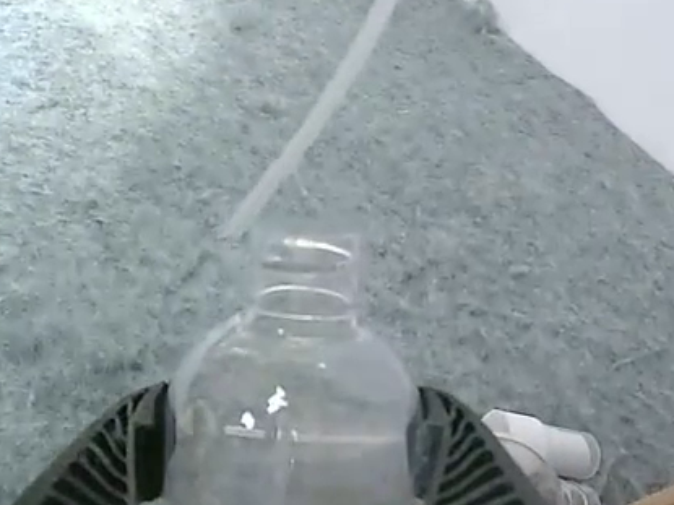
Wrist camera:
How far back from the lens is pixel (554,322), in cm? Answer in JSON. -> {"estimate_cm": 34.4}
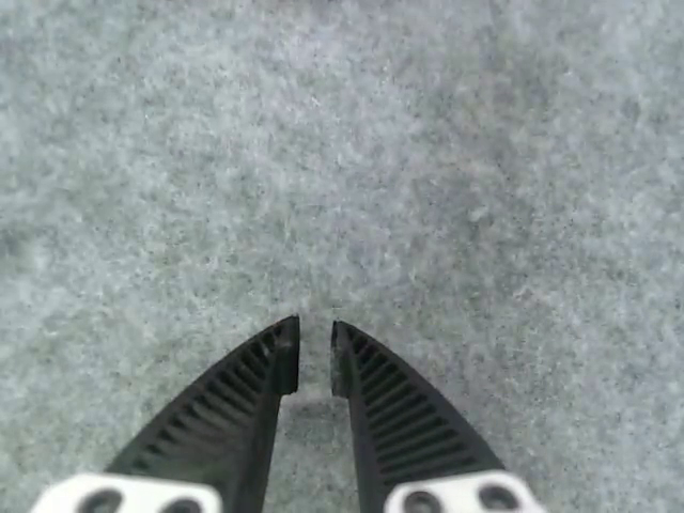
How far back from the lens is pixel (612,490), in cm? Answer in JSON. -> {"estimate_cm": 14.5}
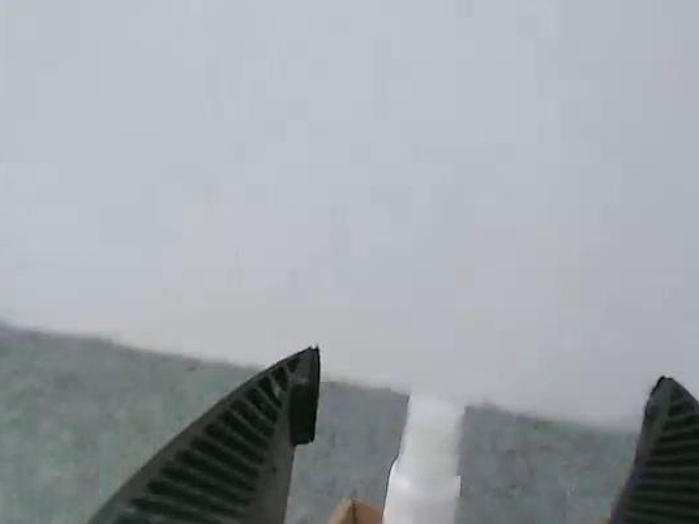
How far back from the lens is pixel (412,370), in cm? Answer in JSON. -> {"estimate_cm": 41.5}
